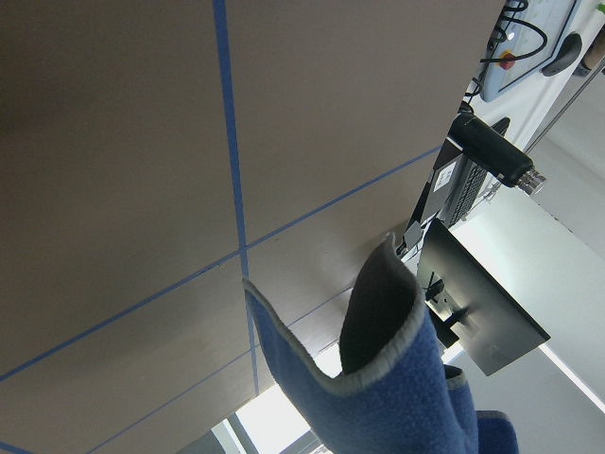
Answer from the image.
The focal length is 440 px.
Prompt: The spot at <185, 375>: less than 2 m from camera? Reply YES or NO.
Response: YES

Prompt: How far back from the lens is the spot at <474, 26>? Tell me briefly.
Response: Approximately 0.558 m.

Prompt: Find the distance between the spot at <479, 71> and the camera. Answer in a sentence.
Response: The spot at <479, 71> sits about 0.858 m away.

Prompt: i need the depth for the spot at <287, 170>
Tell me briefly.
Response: 0.541 m, roughly.

